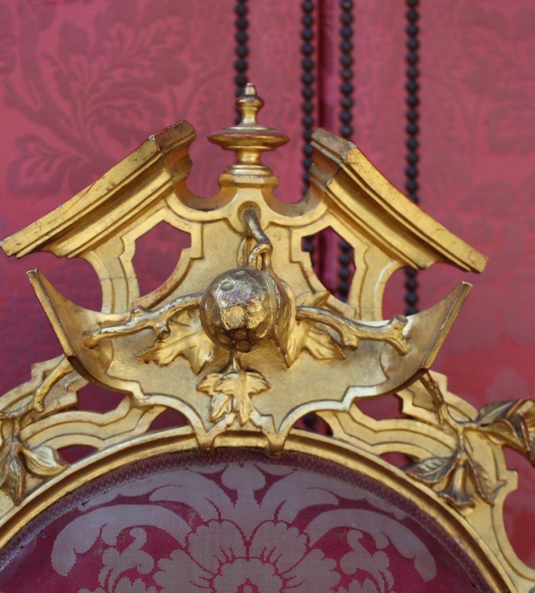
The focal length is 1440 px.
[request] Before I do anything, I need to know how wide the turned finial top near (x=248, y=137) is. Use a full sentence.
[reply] The width of the turned finial top near (x=248, y=137) is 1.9 inches.
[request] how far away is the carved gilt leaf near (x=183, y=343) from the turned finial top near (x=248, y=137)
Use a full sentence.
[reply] The distance from the turned finial top near (x=248, y=137) to the carved gilt leaf near (x=183, y=343) is 5.0 inches.
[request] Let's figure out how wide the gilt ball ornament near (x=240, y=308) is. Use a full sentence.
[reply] From the image, the width of the gilt ball ornament near (x=240, y=308) is estimated at 1.8 inches.
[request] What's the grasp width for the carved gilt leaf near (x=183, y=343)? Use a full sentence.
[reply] From the image, the width of the carved gilt leaf near (x=183, y=343) is estimated at 1.4 inches.
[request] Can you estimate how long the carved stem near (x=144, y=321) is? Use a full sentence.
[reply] Measured end to end, the carved stem near (x=144, y=321) is approximately 2.8 inches.
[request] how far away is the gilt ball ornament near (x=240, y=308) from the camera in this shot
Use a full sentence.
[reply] From the lens, the gilt ball ornament near (x=240, y=308) is about 31.2 inches away.
